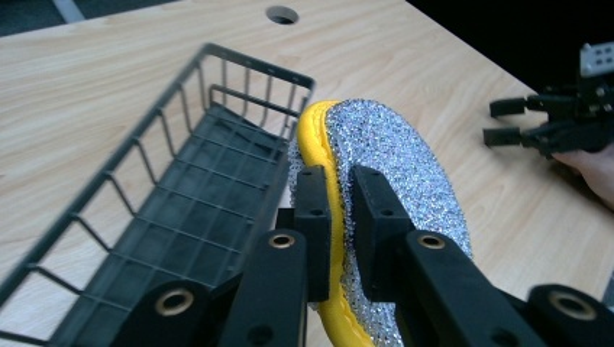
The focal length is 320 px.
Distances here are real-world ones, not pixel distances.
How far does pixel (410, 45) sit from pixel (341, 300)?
Straight line: 48.6 centimeters.

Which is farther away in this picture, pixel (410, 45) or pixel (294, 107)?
Pixel (410, 45) is more distant.

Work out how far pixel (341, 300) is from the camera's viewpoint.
Maybe 9.5 centimeters.

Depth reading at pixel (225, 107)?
About 33.7 centimeters.

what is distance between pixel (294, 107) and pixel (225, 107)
Around 7.9 centimeters.

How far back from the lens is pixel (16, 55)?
Estimated at 32.3 centimeters.

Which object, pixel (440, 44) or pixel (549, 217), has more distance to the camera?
Pixel (440, 44) is farther.

